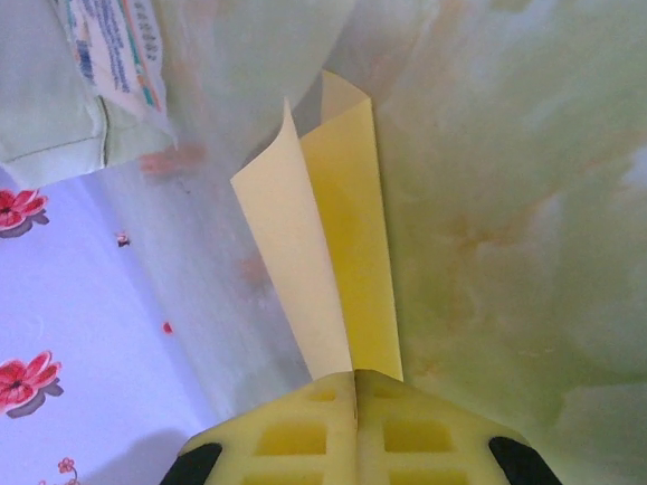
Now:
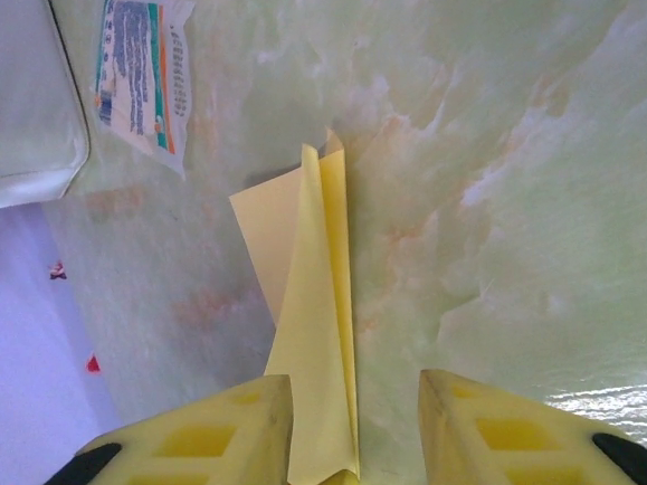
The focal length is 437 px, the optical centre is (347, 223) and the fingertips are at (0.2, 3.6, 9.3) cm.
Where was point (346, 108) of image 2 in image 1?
out of view
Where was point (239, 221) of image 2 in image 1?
[244, 209]
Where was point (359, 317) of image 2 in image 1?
[412, 354]
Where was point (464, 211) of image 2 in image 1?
[634, 199]
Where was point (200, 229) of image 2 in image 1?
[211, 208]
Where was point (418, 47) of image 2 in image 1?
out of view
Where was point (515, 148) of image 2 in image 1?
out of view
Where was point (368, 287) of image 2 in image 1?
[423, 314]
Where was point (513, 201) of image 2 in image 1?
out of view
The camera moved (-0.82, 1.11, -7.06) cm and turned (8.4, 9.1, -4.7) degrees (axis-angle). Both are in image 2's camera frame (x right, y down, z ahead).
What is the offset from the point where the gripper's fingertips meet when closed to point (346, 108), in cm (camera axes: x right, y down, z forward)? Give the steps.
In image 1: out of view, so can't triangulate
Depth ≈ 15.3 cm
Right of the camera = (x - centre x) × depth / focal length = (346 - 347) × 15.3 / 437 = 0.0 cm
Down from the camera = (y - centre y) × depth / focal length = (108 - 223) × 15.3 / 437 = -4.0 cm
From the fingertips = (right, down, depth) - fingertips = (0.0, -4.0, 15.3) - (0.2, 3.6, 9.3) = (-0.2, -7.6, 6.0) cm
Between the fingers? no
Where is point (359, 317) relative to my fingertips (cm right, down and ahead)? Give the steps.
In image 1: (412, 354)
Lens distortion: small
With the camera's turn undone = (412, 354) rotated by (-8.4, -9.1, 4.7) degrees = (330, 428)
Shift in y = 428 - 317 = 111 px
Pixels from centre = 428 - 223 = 205 px
Depth = (focal length × move down - pixels from centre × move ahead) / shift = (437 × 1.11 - 205 × (-7.06)) / 111 = (485.07 - (-1447.3)) / 111 = 1932.37 / 111 = 17.4 cm
Right of the camera = (x - centre x) × depth / focal length = (359 - 347) × 17.4 / 437 = 0.5 cm
Down from the camera = (y - centre y) × depth / focal length = (317 - 223) × 17.4 / 437 = 3.7 cm
From the fingertips = (right, down, depth) - fingertips = (0.5, 3.7, 17.4) - (0.2, 3.6, 9.3) = (0.3, 0.1, 8.1) cm
Between the fingers? no
